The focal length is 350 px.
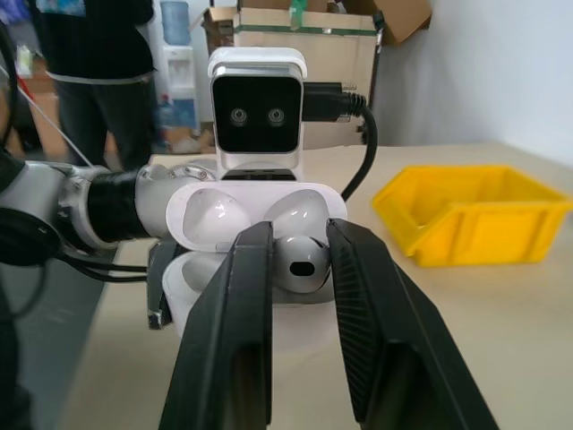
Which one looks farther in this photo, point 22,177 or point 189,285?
point 22,177

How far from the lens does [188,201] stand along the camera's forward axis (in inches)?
4.99

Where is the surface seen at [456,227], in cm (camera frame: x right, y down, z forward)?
(17.7, 1.4, 35.5)

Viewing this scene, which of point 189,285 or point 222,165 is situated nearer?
point 189,285

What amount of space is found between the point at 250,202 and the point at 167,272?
0.038m

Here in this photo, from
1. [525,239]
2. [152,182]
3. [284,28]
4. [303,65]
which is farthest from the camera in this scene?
[284,28]

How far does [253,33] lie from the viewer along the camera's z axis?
3.092ft

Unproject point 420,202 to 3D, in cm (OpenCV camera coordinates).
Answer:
(17.9, -1.6, 45.4)

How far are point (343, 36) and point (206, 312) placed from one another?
1.056 metres

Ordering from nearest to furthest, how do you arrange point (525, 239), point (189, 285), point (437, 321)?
point (437, 321) → point (189, 285) → point (525, 239)

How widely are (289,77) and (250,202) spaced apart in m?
0.059

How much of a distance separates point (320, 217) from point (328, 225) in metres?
0.020

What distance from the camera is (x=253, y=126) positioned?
0.532 feet

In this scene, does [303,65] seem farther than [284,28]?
No

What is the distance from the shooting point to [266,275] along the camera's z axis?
68mm

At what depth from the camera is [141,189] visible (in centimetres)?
24.6

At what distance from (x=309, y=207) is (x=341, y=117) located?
70mm

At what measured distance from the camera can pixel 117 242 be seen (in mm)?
271

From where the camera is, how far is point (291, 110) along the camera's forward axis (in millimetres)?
158

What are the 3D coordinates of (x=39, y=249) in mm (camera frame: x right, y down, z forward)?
(-178, 26, 256)

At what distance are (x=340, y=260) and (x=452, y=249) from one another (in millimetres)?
338

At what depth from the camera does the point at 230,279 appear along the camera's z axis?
6.7 cm

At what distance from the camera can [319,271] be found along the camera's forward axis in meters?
0.093
